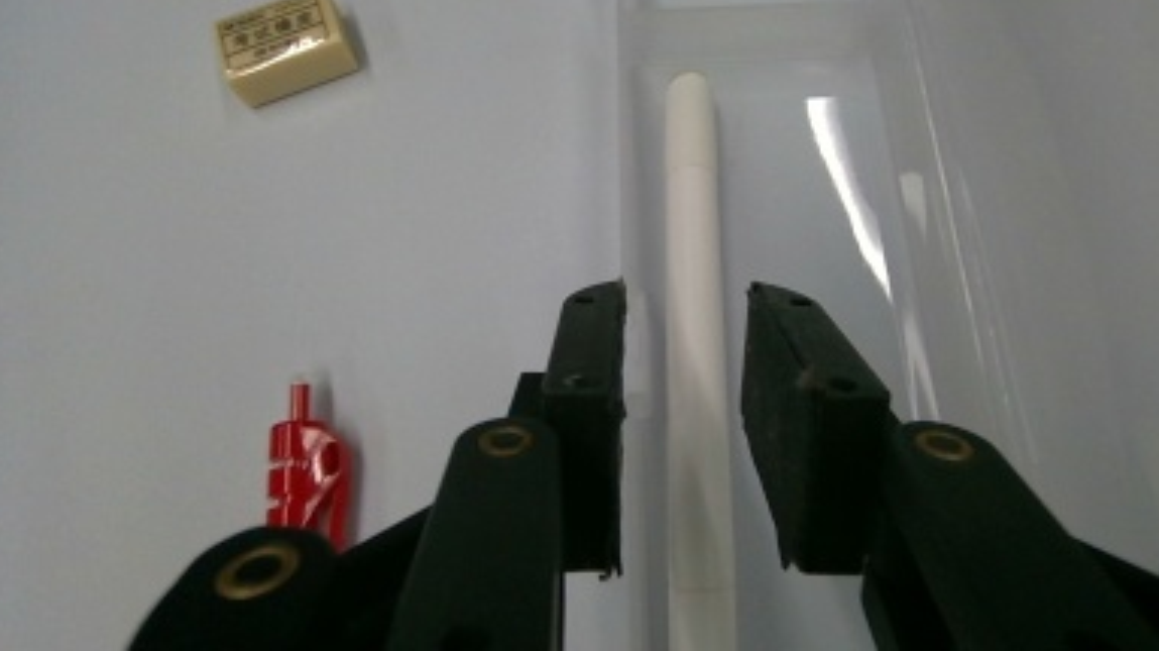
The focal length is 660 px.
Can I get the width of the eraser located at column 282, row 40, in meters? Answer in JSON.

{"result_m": 0.031}

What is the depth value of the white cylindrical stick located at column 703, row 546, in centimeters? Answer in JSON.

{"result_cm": 12.6}

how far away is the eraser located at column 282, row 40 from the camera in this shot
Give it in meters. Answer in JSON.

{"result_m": 0.173}

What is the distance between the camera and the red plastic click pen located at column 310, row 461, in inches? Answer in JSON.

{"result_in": 5.5}

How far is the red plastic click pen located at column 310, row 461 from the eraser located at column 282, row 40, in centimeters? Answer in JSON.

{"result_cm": 11.1}

